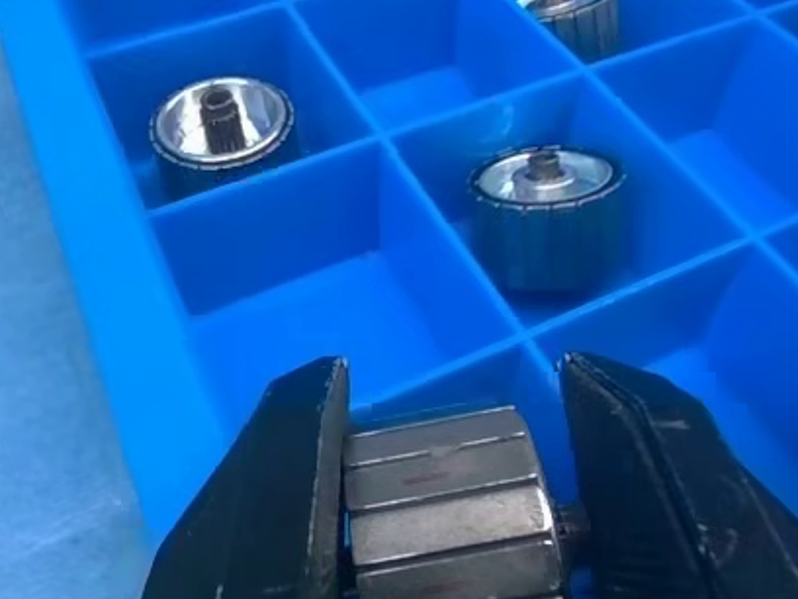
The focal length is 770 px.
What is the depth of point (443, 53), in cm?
21.1
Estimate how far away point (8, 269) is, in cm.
19.4
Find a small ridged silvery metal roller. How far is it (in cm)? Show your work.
Position in the image: (548, 231)
Opposite edges: (474, 219), (622, 219)
Size in pixels = 622 − 474 = 148 px
True size ≈ 3.1 cm
Depth = focal length × true size / size in pixels = 770 × 3.1 / 148 = 16.1 cm
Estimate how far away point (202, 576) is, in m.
0.062
